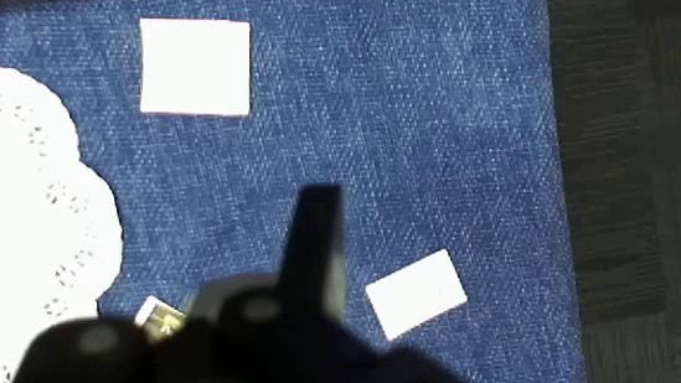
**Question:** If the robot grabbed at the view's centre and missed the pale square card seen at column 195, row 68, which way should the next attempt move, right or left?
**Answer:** left

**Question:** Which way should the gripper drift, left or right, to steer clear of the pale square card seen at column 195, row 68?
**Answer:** right

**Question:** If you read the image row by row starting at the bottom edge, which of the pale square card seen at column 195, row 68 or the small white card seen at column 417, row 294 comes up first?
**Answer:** the small white card

